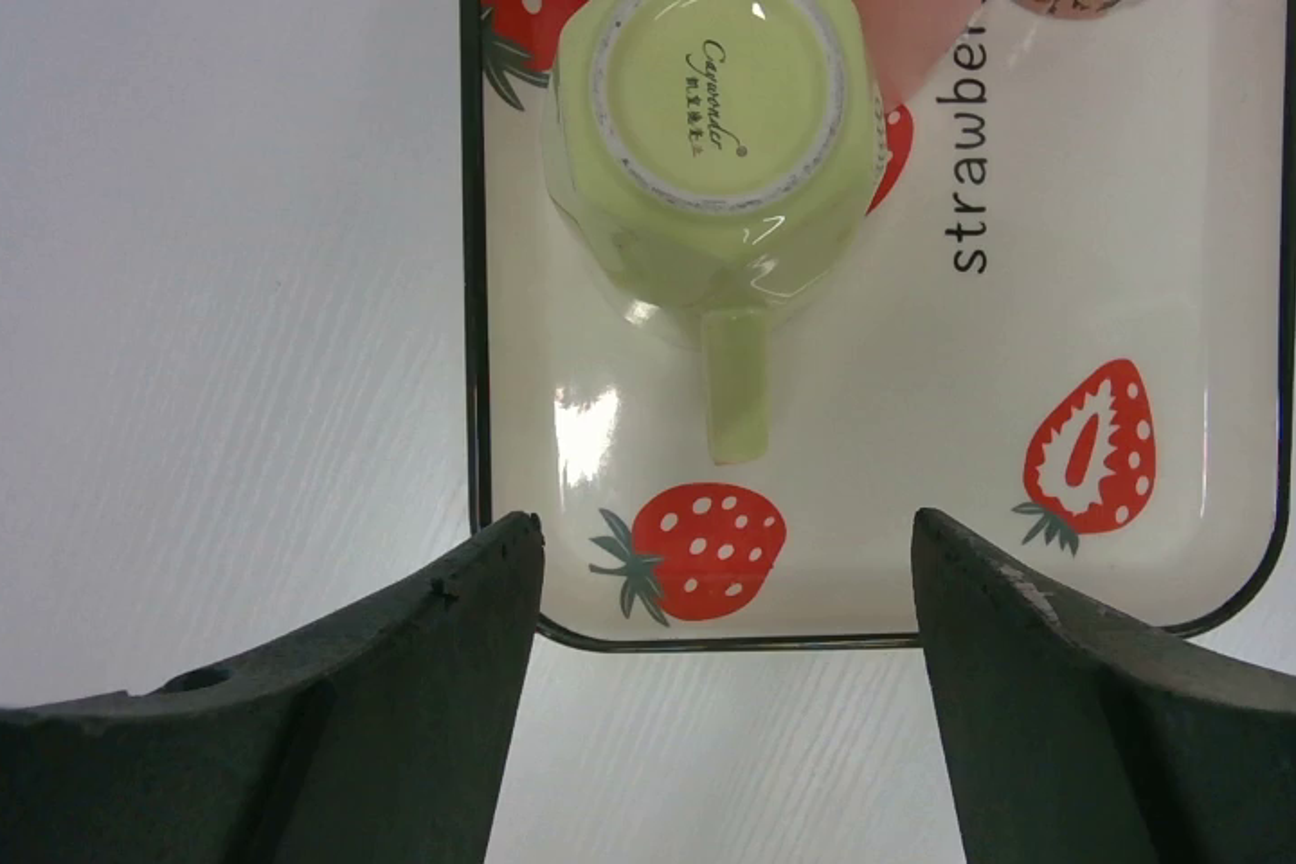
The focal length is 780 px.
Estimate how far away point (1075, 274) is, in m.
0.260
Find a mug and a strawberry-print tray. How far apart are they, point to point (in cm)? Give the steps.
Mug: pixel (713, 135), depth ≈ 14.6 cm
Strawberry-print tray: pixel (1032, 369), depth ≈ 26.1 cm
Gap in the image plane ≈ 11.0 cm
Depth gap = 26.1 − 14.6 = 11.5 cm
Total distance = √(gap in the image plane² + depth gap²) = √(11.0² + 11.5²) = 15.9 cm
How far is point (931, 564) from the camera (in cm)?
13.4
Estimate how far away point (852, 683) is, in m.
0.266
